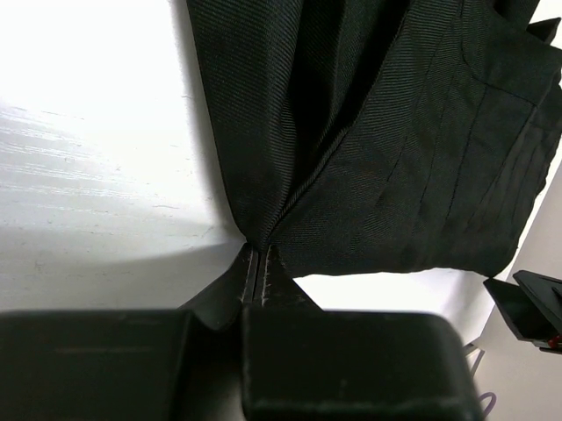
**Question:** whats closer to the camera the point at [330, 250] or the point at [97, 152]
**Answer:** point at [97, 152]

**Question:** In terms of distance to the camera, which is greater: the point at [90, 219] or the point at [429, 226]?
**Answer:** point at [429, 226]

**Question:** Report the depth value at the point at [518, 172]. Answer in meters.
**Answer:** 0.330

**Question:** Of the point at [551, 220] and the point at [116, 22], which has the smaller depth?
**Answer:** point at [116, 22]

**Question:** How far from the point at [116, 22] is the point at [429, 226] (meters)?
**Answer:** 0.234

